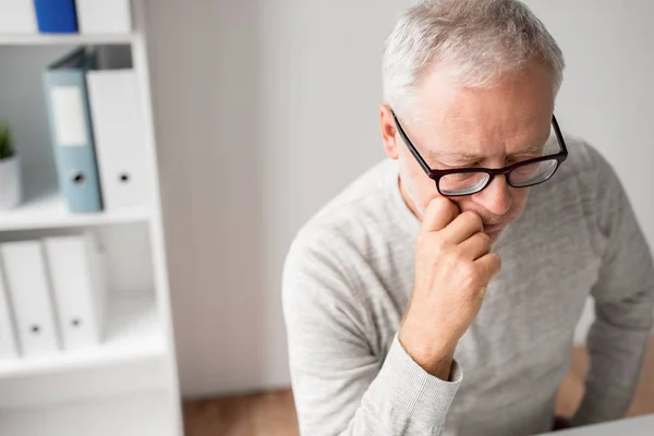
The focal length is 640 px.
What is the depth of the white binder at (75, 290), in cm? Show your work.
Edges: (70, 235), (90, 345)
Actual span ≈ 30.0 cm
Apparent span = sqrt((90 - 70)^2 + (345 - 235)^2) = 112 px
Depth = focal length * actual span / apparent span = 640 * 30.0 / 112 = 171.4 cm
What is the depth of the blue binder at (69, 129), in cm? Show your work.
Edges: (68, 53), (78, 212)
Actual span ≈ 38.1 cm
Apparent span = sqrt((78 - 68)^2 + (212 - 53)^2) = 159 px
Depth = focal length * actual span / apparent span = 640 * 38.1 / 159 = 153.4 cm
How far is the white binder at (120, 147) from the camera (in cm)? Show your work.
Edges: (110, 70), (129, 206)
Actual span ≈ 33.5 cm
Apparent span = sqrt((129 - 110)^2 + (206 - 70)^2) = 137 px
Depth = focal length * actual span / apparent span = 640 * 33.5 / 137 = 156.5 cm
